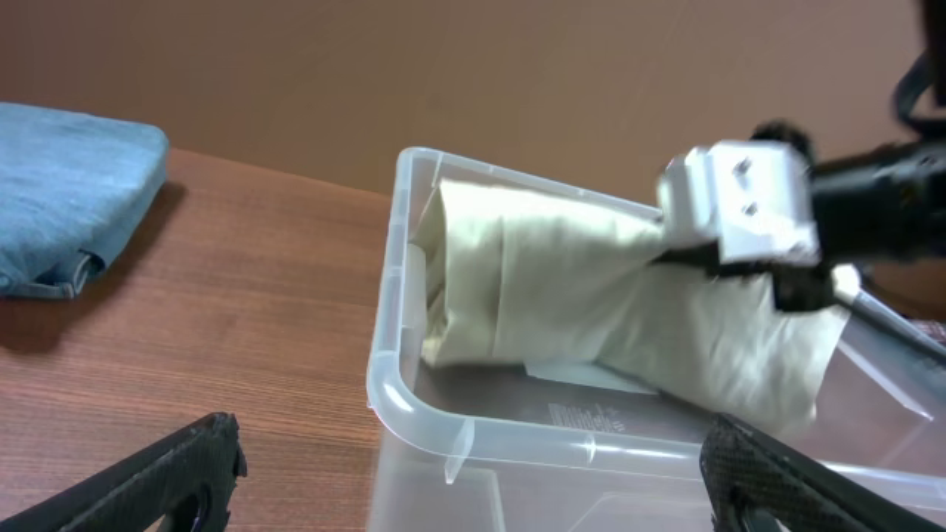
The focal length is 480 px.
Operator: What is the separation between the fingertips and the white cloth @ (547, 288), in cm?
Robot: 22.1
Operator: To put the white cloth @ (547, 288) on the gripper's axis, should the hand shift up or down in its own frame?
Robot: down
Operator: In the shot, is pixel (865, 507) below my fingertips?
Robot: yes
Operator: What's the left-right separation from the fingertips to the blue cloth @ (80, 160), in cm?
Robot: left by 31.7
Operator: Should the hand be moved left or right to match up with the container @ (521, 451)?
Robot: right
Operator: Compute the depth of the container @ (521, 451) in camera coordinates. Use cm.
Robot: 15.7
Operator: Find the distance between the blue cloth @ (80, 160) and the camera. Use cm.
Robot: 38.0
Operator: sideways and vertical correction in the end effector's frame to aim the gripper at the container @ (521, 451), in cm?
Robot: right by 1.5, then down by 5.1
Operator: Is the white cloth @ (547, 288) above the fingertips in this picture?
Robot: yes
